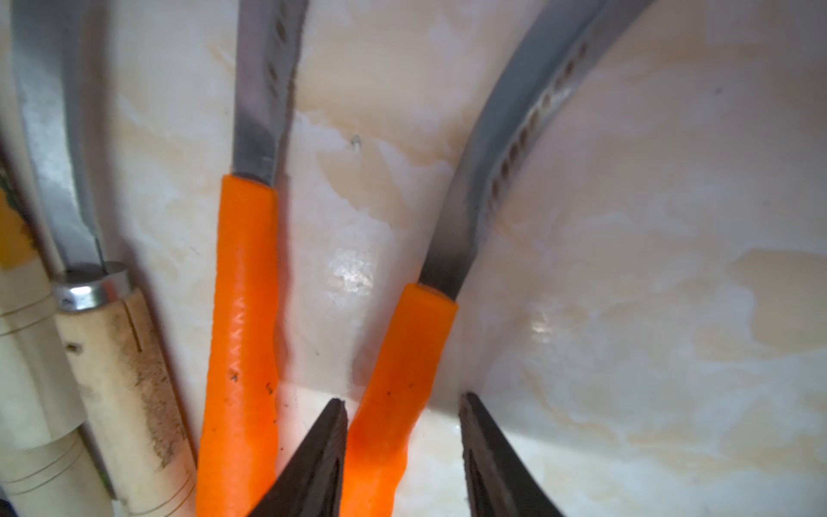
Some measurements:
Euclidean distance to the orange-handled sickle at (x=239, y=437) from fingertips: 5.6 cm
